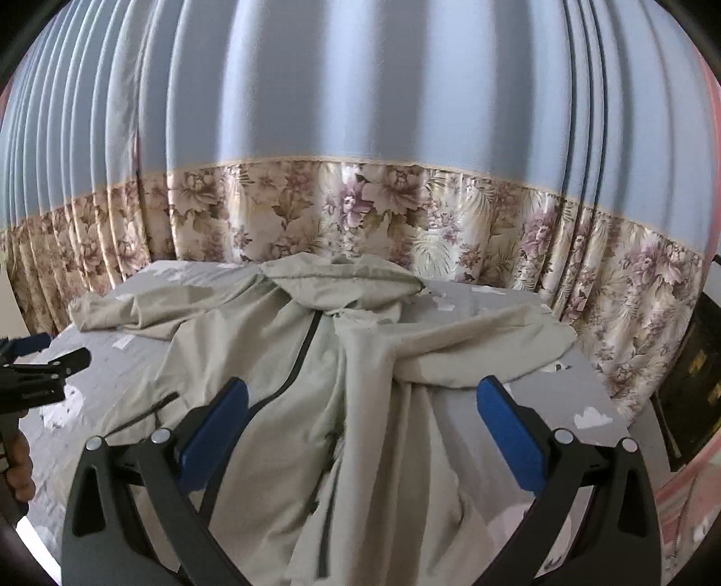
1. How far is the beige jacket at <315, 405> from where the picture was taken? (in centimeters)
25.6 centimeters
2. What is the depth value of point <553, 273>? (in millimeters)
569 millimeters
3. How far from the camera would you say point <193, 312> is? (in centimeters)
38.3 centimeters
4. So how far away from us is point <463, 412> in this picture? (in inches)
11.3 inches
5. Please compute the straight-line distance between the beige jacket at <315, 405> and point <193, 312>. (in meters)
0.270 meters
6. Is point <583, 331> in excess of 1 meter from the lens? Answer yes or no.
no
